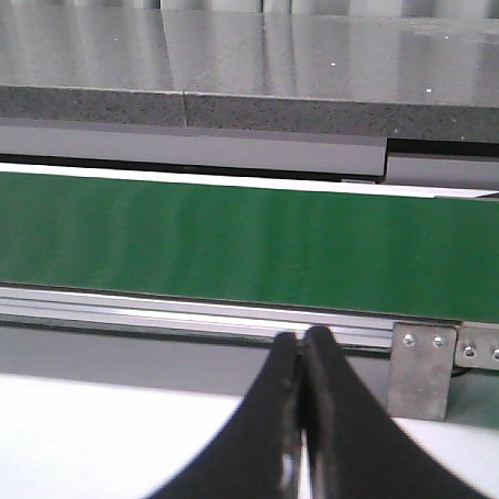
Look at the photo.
Q1. What's the depth of the metal bracket located at [422, 347] in this frame?
A. 1702 millimetres
B. 533 millimetres
C. 298 millimetres
D. 952 millimetres
A1. C

Q2. Estimate the metal bracket located at [422, 347]'s real width, not how big it looks in the image.
A. 33 millimetres
B. 253 millimetres
C. 65 millimetres
D. 128 millimetres
A2. A

